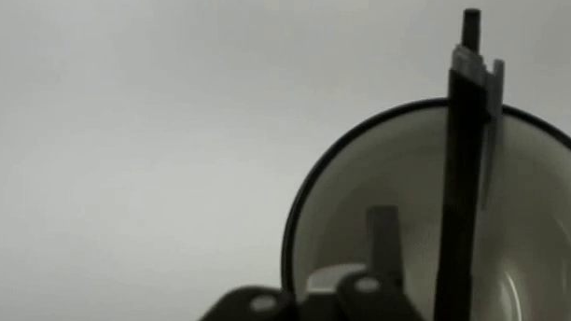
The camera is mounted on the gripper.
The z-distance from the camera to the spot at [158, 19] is 31 centimeters.
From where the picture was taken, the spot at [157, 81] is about 30 centimeters away.
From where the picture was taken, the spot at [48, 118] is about 29 centimeters away.
